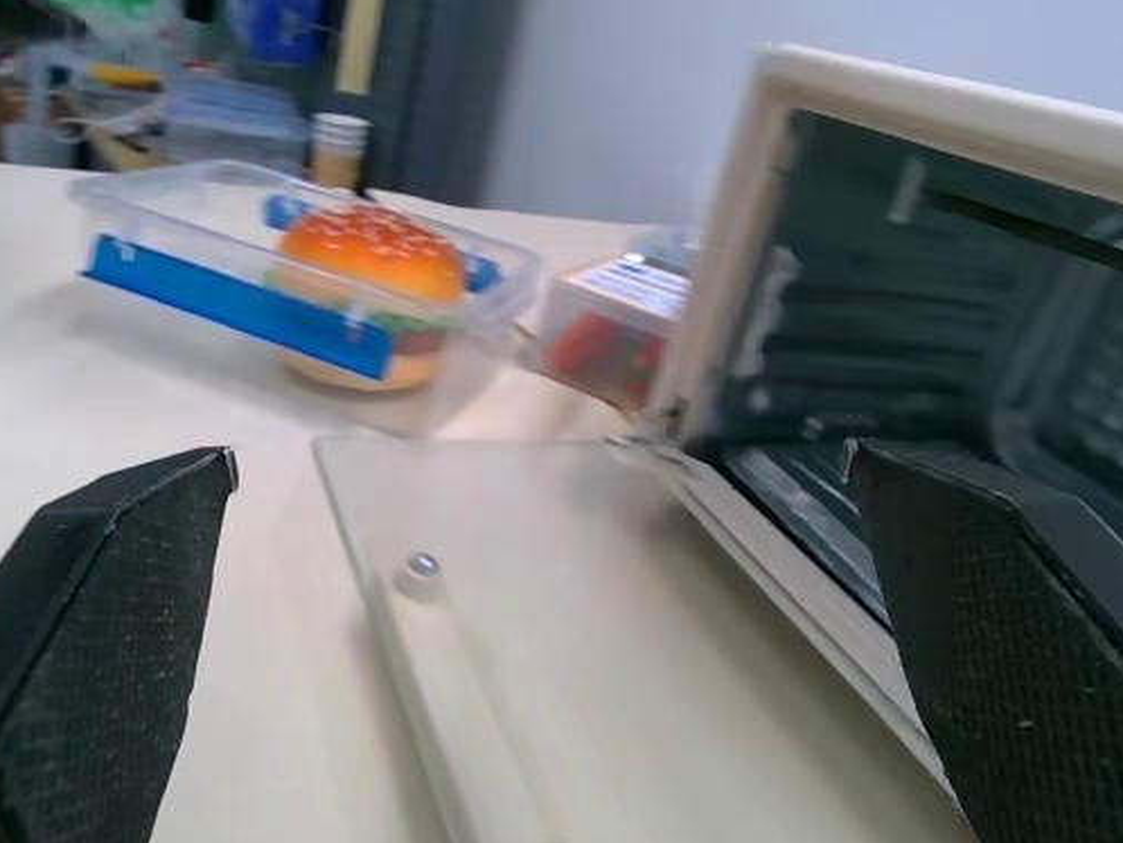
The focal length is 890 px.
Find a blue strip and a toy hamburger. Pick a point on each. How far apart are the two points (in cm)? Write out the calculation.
Blue strip: at (271, 314), depth ≈ 38.0 cm
Toy hamburger: at (366, 244), depth ≈ 40.6 cm
Gap across the image ≈ 5.0 cm
Depth gap = 40.6 - 38.0 = 2.6 cm
Total distance = √(gap across the image² + depth gap²) = √(5.0² + 2.6²) = 5.6 cm
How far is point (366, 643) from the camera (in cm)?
26.8
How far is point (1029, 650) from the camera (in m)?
0.069
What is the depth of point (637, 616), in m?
0.299
